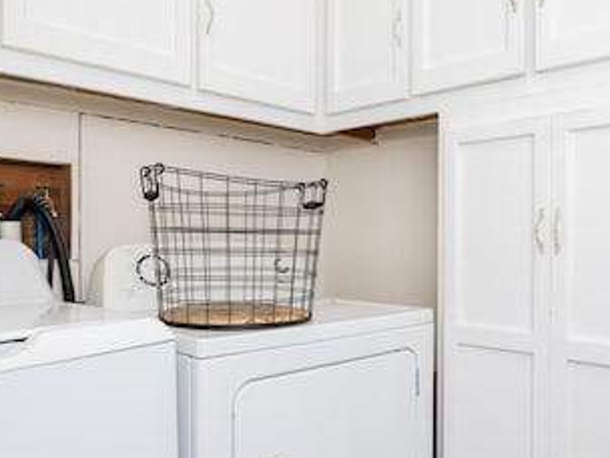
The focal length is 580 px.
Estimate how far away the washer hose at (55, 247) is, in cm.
161.3
